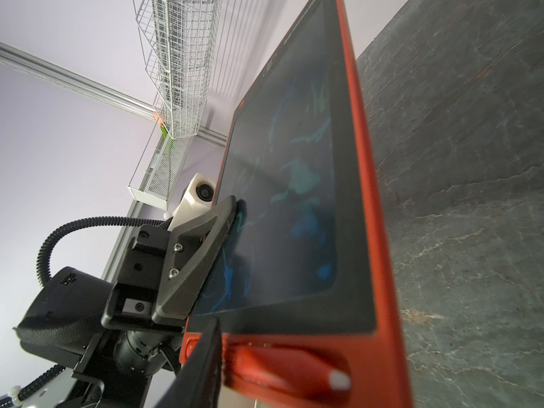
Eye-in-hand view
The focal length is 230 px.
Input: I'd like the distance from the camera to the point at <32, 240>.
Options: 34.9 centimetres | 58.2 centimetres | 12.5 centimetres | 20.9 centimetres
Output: 58.2 centimetres
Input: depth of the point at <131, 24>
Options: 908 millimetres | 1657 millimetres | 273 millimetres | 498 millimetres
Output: 498 millimetres
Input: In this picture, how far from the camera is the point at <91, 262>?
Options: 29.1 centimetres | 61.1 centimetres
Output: 61.1 centimetres
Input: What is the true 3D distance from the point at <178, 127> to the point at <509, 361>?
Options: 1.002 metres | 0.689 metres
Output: 0.689 metres
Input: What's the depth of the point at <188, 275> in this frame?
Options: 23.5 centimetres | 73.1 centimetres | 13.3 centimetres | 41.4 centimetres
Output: 13.3 centimetres
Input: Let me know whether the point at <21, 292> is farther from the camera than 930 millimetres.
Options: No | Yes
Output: No
